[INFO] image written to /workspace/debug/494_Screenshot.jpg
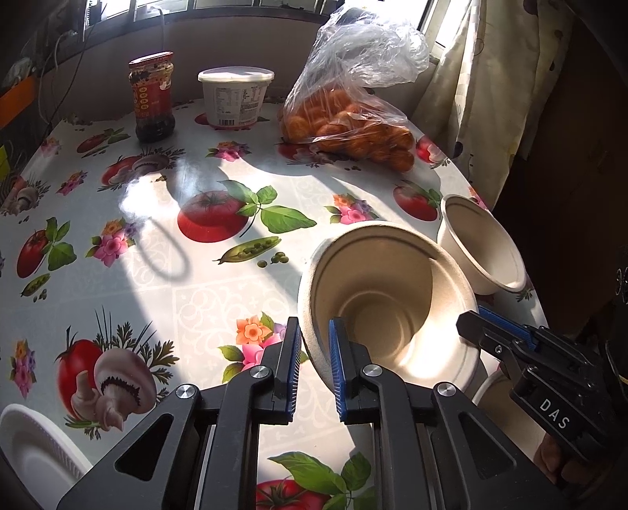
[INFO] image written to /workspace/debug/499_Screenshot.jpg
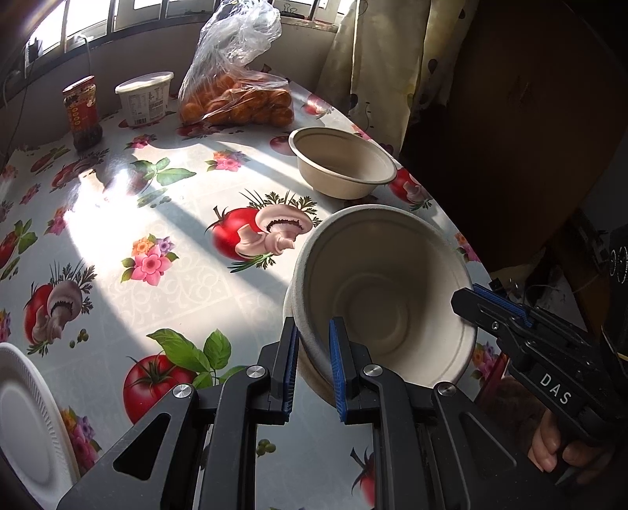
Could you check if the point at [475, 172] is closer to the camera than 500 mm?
No
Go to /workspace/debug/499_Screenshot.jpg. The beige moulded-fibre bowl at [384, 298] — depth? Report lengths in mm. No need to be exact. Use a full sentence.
The camera sees the beige moulded-fibre bowl at [384, 298] at a depth of 179 mm.
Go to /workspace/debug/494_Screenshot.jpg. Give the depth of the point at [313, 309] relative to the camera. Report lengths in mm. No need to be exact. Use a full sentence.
The camera depth at the point at [313, 309] is 126 mm.
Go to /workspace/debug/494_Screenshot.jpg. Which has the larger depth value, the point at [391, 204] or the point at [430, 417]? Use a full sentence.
Comparing the point at [430, 417] and the point at [391, 204], the more distant object is the point at [391, 204].
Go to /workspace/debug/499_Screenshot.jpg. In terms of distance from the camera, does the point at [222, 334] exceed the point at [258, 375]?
Yes
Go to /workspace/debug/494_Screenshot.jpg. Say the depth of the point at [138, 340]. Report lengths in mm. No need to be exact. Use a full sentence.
The camera sees the point at [138, 340] at a depth of 131 mm.
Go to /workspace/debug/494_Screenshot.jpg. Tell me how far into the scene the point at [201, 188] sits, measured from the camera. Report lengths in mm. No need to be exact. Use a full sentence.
The camera sees the point at [201, 188] at a depth of 225 mm.
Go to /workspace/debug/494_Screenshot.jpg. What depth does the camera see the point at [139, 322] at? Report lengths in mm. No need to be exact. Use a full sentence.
The depth of the point at [139, 322] is 138 mm.
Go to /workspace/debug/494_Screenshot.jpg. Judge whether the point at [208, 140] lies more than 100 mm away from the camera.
Yes
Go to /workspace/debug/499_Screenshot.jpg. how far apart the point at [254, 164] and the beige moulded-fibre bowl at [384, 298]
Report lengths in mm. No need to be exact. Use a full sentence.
Going straight from the point at [254, 164] to the beige moulded-fibre bowl at [384, 298] covers 231 mm.
